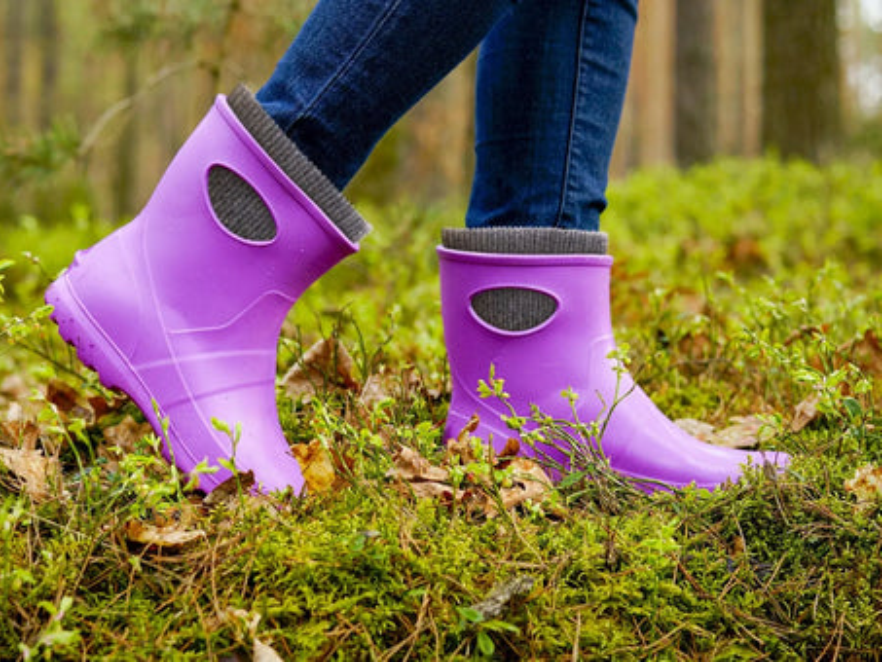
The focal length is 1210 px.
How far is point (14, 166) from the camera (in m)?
1.40
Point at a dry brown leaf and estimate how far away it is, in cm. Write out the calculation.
Pixel: (731, 433)
Edge pixels: (676, 423), (768, 433)
Span in the image = sqrt((768 - 676)^2 + (433 - 423)^2) = 93 px
Actual span: about 7.9 cm
Depth = focal length * actual span / span in the image = 1210 * 7.9 / 93 = 102.8 cm
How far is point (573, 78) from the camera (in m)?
0.96
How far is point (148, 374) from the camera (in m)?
0.91
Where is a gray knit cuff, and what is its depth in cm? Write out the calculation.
Pixel: (526, 240)
Edge pixels: (442, 238), (608, 244)
Span in the image = sqrt((608 - 442)^2 + (244 - 238)^2) = 166 px
Actual span: about 13.1 cm
Depth = focal length * actual span / span in the image = 1210 * 13.1 / 166 = 95.5 cm
